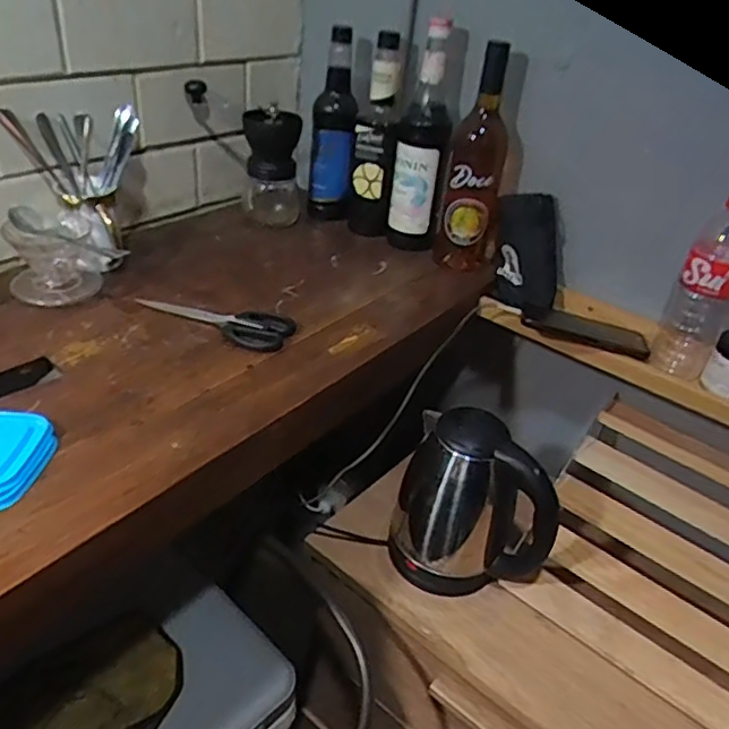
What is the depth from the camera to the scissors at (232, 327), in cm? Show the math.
Opposite edges: (136, 302), (297, 328)
Real span across the view ≈ 19.3 cm
Span in the image = √((297 - 136)² + (328 - 302)²) = 163 px
Focal length ≈ 640 px
Depth = focal length × real span / span in the image = 640 × 19.3 / 163 = 75.8 cm
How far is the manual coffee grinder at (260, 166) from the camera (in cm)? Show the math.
Opposite edges: (200, 79), (282, 227)
Real span across the view ≈ 26.2 cm
Span in the image = √((282 - 200)² + (227 - 79)²) = 169 px
Depth = focal length × real span / span in the image = 640 × 26.2 / 169 = 99.2 cm
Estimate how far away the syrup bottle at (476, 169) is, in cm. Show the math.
Opposite edges: (496, 40), (458, 269)
Real span across the view ≈ 31.7 cm
Span in the image = √((496 - 458)² + (269 - 40)²) = 232 px
Depth = focal length × real span / span in the image = 640 × 31.7 / 232 = 87.4 cm
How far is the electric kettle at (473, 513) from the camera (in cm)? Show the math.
Opposite edges: (464, 406), (464, 596)
Real span across the view ≈ 25.3 cm
Span in the image = 596 - 406 = 190 px
Depth = focal length × real span / span in the image = 640 × 25.3 / 190 = 85.2 cm
